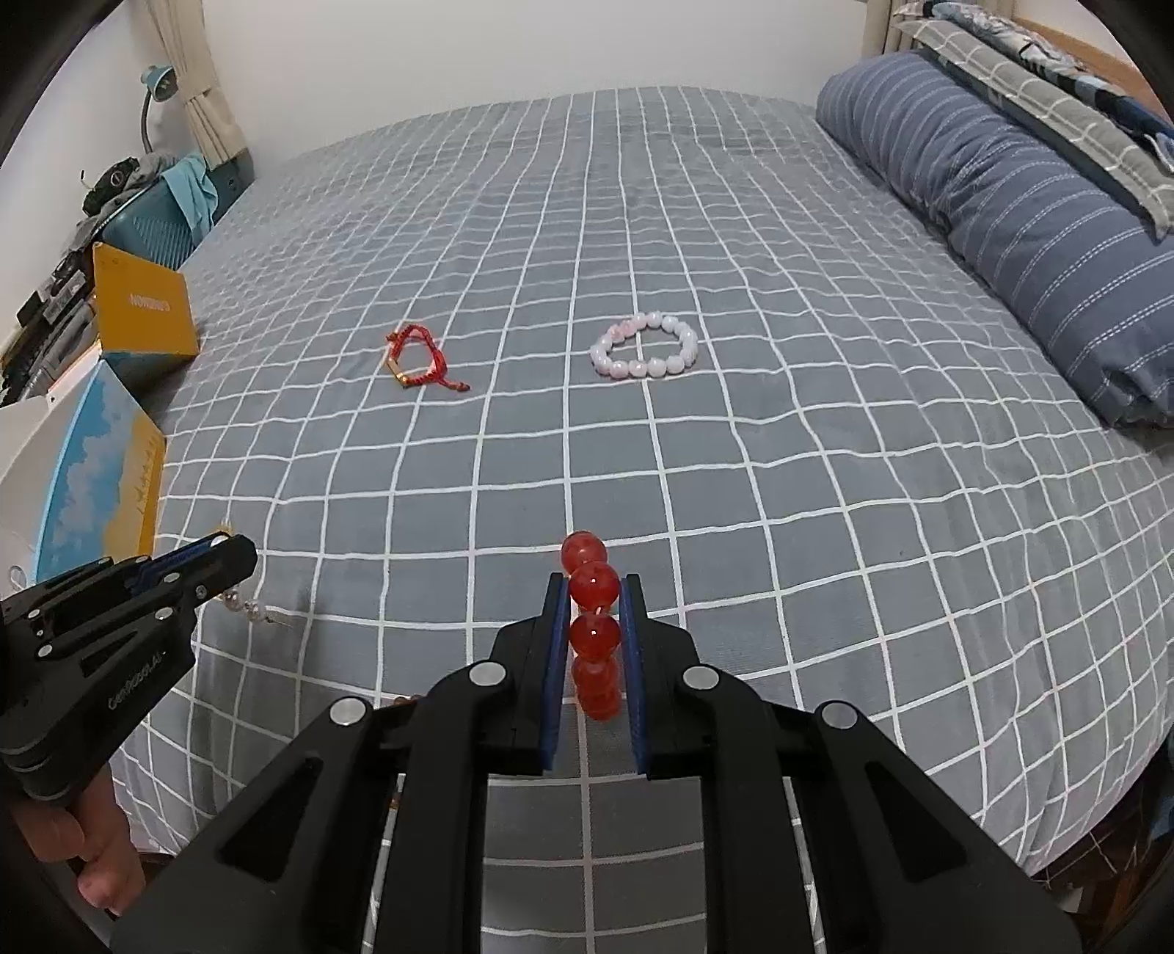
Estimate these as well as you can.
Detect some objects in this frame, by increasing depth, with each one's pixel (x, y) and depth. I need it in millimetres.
- white bead bracelet: [655, 368]; 275 mm
- red string bracelet: [436, 373]; 288 mm

